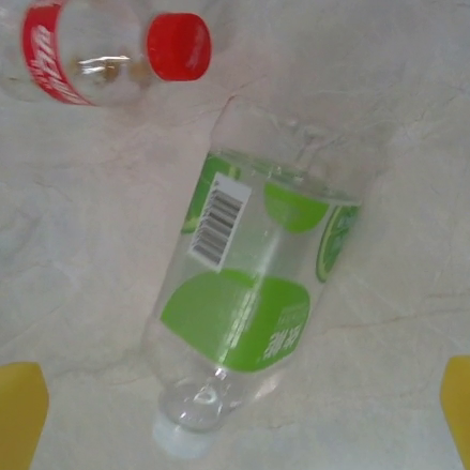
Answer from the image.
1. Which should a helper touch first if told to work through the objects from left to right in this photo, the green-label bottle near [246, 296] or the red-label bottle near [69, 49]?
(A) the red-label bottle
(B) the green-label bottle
(A) the red-label bottle
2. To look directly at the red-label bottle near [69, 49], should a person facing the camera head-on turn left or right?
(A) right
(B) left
(A) right
